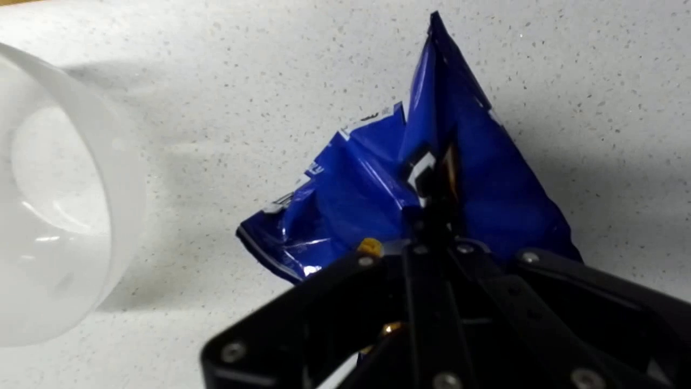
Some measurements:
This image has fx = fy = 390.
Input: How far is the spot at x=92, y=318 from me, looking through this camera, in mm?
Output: 359
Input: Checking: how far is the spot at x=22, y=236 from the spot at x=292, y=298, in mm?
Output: 342
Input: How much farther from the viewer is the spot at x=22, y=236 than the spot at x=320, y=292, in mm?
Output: 223
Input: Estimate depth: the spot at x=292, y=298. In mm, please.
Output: 103
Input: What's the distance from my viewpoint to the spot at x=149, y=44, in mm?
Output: 286
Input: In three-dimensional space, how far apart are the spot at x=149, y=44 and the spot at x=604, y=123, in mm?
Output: 324
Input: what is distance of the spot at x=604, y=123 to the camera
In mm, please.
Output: 267
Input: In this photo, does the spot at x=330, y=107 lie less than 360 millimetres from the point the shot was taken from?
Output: Yes
